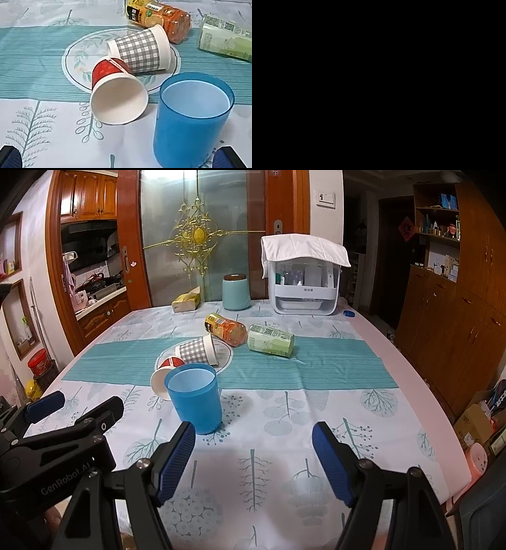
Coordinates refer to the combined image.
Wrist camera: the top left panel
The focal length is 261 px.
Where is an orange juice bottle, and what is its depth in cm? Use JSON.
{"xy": [158, 16], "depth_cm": 47.1}
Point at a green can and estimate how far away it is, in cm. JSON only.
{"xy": [228, 43], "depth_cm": 41.9}
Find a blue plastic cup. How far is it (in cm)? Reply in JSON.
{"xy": [190, 123], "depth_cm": 21.4}
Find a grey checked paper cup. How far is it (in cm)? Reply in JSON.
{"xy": [143, 50], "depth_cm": 37.6}
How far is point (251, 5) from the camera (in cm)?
64.7
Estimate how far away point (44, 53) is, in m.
0.468
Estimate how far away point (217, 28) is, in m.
0.419
